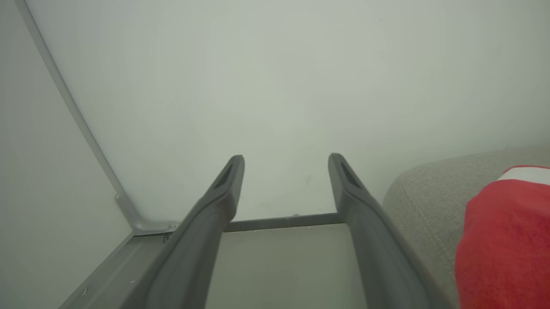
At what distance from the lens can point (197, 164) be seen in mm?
747

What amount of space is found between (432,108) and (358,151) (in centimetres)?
21.3

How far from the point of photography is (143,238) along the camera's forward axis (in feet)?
3.041

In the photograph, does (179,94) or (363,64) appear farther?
(179,94)

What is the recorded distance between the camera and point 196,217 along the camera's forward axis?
0.241 ft

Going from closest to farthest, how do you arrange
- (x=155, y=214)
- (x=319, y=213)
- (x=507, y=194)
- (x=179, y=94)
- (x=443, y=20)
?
(x=507, y=194)
(x=443, y=20)
(x=179, y=94)
(x=319, y=213)
(x=155, y=214)

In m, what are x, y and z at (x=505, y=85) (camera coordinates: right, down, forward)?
(0.560, -0.210, 0.489)

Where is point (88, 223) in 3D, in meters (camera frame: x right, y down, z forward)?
(-0.637, 0.178, 0.706)

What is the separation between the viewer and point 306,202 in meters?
0.757

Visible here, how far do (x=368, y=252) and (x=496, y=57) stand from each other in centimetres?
69.3

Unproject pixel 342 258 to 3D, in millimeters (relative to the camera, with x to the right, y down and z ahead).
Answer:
(207, 268, 655)

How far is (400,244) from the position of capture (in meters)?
0.064

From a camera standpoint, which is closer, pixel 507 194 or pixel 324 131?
pixel 507 194

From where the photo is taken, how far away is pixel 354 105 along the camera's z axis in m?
0.574

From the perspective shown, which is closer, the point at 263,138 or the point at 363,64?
the point at 363,64

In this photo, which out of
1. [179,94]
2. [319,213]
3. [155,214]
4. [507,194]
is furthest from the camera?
[155,214]

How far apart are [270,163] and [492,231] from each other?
1.895 feet

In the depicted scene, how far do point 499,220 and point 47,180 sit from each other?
97.2 centimetres

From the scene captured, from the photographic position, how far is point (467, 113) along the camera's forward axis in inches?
21.12

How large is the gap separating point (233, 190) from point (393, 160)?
65.9 cm

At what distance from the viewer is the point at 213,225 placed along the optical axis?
7.5cm

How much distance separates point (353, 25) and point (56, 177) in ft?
3.106

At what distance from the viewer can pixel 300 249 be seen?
718 mm
